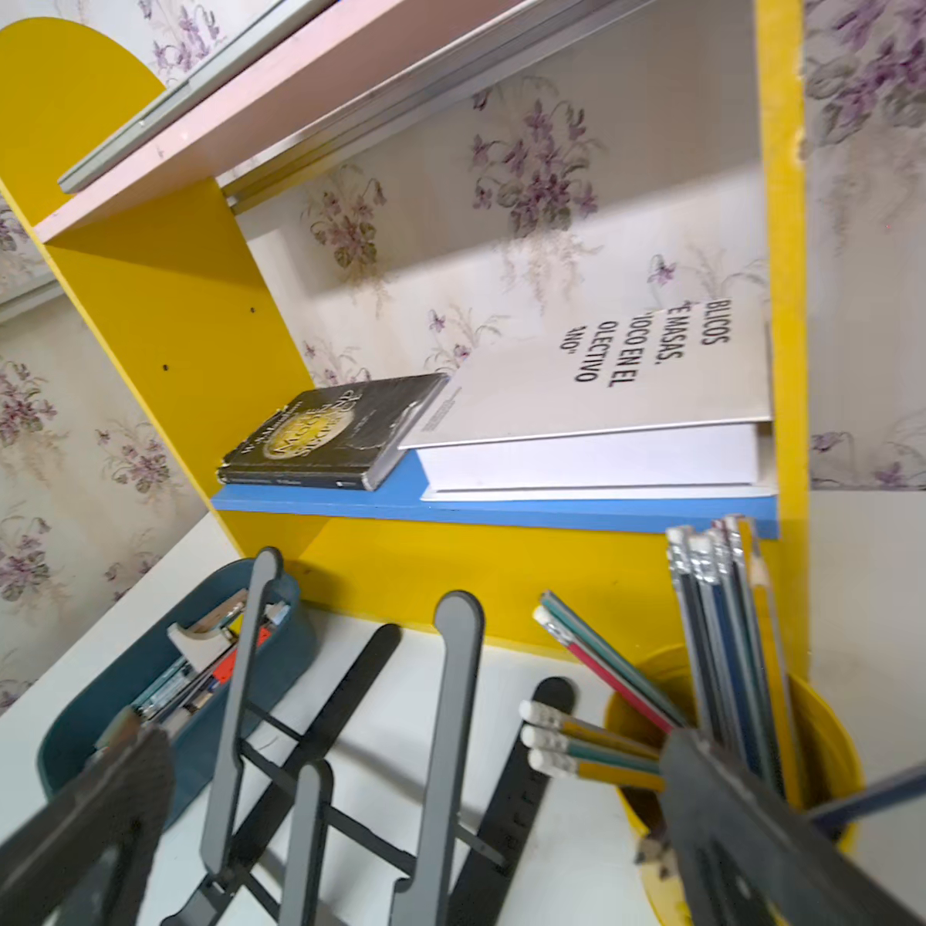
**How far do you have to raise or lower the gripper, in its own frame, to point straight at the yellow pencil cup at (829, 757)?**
10.9 cm down.

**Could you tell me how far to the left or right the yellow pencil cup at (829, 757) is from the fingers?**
17.3 cm right.

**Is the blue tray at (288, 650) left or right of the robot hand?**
Left.

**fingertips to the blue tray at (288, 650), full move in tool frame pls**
10.9 cm left, then 27.0 cm down, then 28.9 cm forward.

